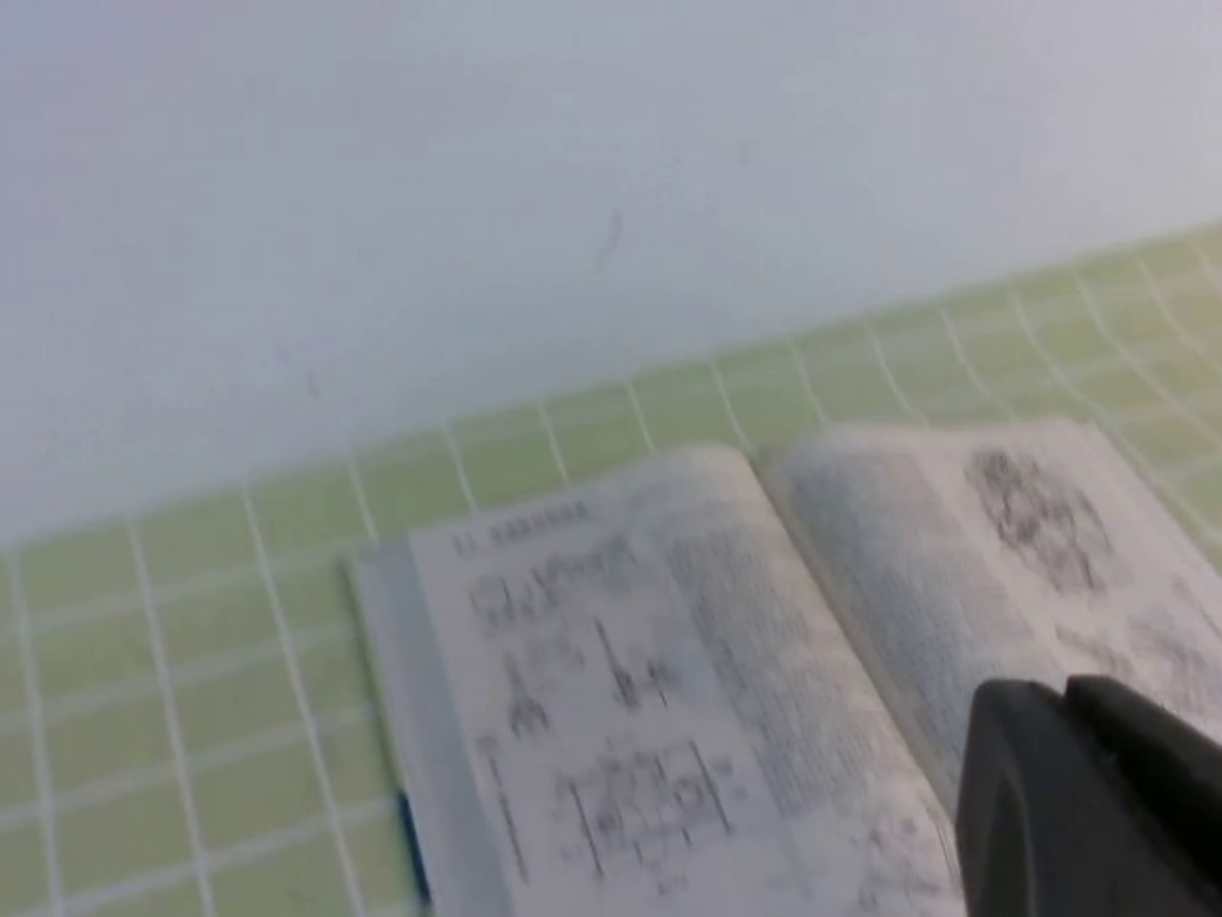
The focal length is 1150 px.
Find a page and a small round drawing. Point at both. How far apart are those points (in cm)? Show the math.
Page: at (652, 730), depth ≈ 47.3 cm
Small round drawing: at (1041, 514), depth ≈ 60.3 cm
Difference across the image ≈ 22.4 cm
Depth difference = 60.3 - 47.3 = 13.0 cm
Total distance = √(difference across the image² + depth difference²) = √(22.4² + 13.0²) = 25.9 cm
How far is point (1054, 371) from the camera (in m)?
0.697
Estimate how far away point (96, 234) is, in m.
0.443
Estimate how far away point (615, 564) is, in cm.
53.8
